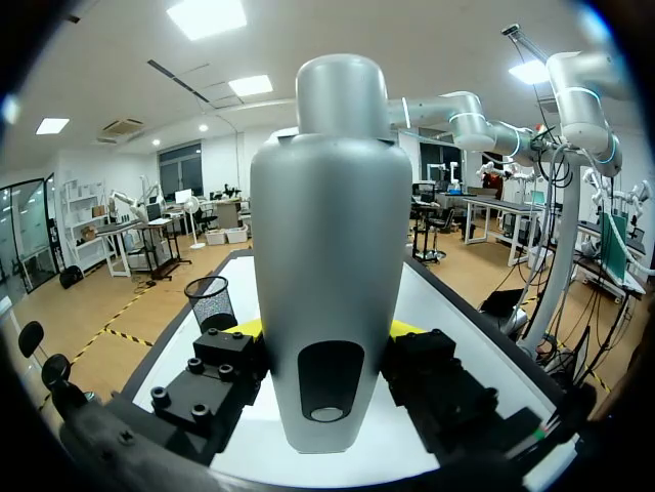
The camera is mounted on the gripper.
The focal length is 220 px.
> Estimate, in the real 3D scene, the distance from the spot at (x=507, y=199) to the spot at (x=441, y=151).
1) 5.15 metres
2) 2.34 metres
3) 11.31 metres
2
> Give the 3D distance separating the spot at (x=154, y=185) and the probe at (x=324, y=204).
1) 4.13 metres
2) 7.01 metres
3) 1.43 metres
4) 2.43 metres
1
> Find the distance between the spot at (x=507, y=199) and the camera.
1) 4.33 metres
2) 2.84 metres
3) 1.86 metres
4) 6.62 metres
1
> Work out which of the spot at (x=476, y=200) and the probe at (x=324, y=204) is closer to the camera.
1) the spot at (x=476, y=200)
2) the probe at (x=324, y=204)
2
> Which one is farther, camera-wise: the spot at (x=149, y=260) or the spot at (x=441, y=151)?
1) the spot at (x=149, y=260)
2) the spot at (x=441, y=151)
2
